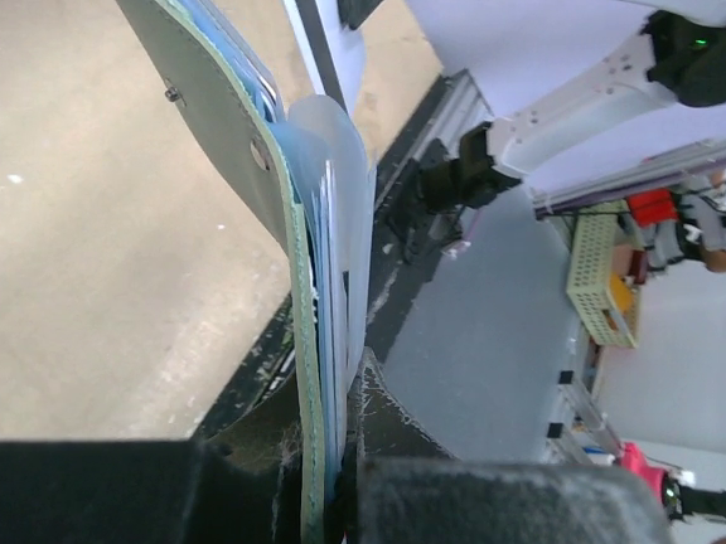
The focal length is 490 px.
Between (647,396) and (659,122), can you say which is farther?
(647,396)

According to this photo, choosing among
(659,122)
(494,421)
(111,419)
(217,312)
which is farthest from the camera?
(659,122)

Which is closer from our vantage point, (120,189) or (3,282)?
(3,282)

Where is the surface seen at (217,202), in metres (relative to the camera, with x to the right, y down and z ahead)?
(-0.139, -0.067, 0.473)

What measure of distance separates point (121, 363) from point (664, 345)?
3.259 meters

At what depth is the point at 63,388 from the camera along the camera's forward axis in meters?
0.355

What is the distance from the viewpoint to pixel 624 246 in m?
1.047

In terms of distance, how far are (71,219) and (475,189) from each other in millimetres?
435

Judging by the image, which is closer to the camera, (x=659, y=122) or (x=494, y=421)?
(x=494, y=421)

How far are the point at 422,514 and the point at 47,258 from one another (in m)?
0.408

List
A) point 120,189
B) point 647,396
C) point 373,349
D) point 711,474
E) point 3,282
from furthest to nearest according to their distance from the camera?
point 647,396
point 711,474
point 373,349
point 120,189
point 3,282

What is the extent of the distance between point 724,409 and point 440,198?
103.94 inches

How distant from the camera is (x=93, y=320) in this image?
0.377 metres

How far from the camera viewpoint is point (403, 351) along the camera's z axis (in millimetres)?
617

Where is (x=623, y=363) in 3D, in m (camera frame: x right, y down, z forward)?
(1.629, 0.571, 3.016)

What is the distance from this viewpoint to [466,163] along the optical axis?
0.604 m

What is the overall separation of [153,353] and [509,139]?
1.396 ft

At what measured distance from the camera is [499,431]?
742 mm

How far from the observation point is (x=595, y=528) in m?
0.031

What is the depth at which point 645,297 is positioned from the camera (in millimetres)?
3251

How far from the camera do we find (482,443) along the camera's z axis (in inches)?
27.70

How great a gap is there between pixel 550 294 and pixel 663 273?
28.98 inches

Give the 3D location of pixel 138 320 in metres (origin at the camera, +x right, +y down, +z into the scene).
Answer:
(-0.183, 0.040, 0.400)
